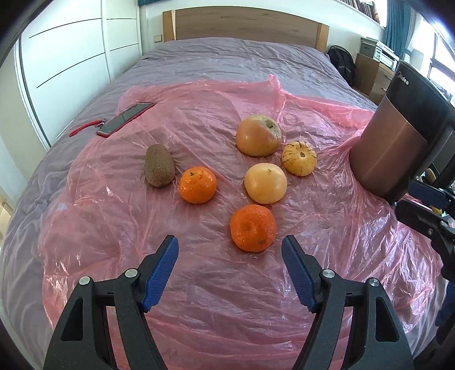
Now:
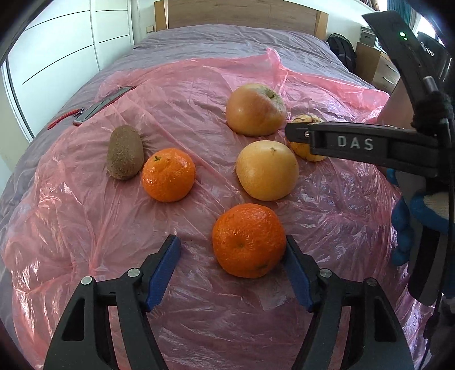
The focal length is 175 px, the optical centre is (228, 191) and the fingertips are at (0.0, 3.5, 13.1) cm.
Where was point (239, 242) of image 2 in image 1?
[248, 227]
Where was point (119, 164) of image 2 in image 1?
[159, 175]
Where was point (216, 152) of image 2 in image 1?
[230, 169]
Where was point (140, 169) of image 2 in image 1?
[172, 180]
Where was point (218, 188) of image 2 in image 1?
[232, 195]
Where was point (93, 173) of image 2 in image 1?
[132, 180]
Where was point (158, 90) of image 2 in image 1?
[179, 113]
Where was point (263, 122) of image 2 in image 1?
[263, 147]
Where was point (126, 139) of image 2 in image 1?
[162, 156]
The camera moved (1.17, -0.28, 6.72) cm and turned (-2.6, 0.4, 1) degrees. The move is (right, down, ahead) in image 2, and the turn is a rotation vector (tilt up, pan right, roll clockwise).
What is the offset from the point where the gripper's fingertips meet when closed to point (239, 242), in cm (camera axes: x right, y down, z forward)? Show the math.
In image 1: (248, 227)
Lens distortion: small
With the camera's turn undone = (248, 227) rotated by (2.6, -0.4, -1) degrees = (247, 218)
Disparity in y = 218 − 242 = -24 px
Pixels from centre = 218 − 191 = 27 px
Depth = (focal length × move down − pixels from centre × move ahead) ÷ disparity = (175 × (-0.28) − 27 × 6.72) ÷ (-24) = (-49 − 181.44) ÷ (-24) = -230.44 ÷ (-24) = 9.6 cm
Right of the camera = (x − centre x) × depth ÷ focal length = (239 − 228) × 9.6 ÷ 175 = 0.6 cm
Down from the camera = (y − centre y) × depth ÷ focal length = (242 − 191) × 9.6 ÷ 175 = 2.8 cm
Offset = (right, down, depth) − fingertips = (0.6, 2.8, 9.6) − (0.0, 3.5, 13.1) = (0.6, -0.7, -3.5) cm
Between the fingers? maybe
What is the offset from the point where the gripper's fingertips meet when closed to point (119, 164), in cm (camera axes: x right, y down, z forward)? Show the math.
In image 1: (159, 175)
Lens distortion: too large to triangulate
Estimated depth ≈ 14.0 cm
Right of the camera ≈ -10.2 cm
Down from the camera ≈ -2.6 cm
Offset = (right, down, depth) − fingertips = (-10.2, -2.6, 14.0) − (0.0, 3.5, 13.1) = (-10.2, -6.1, 0.9) cm
Between the fingers? no
